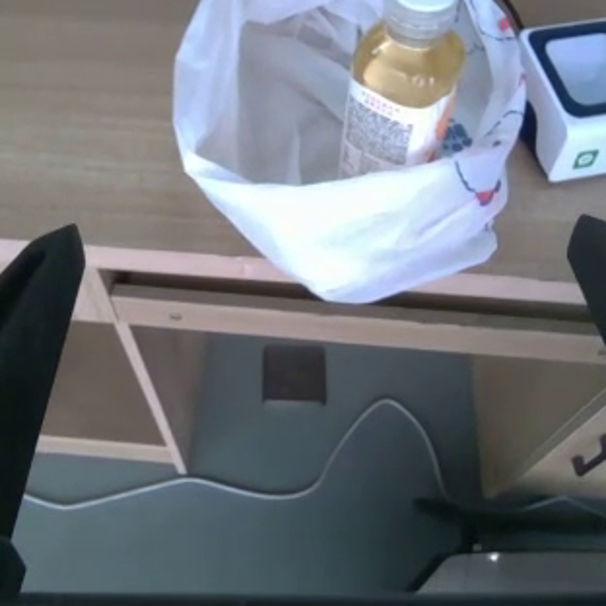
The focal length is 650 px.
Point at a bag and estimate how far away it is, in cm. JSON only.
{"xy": [321, 228], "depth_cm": 35.3}
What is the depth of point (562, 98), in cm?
44.6
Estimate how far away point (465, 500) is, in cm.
98.7
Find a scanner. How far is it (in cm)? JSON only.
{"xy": [597, 94], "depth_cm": 45.1}
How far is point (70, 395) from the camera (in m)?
0.972
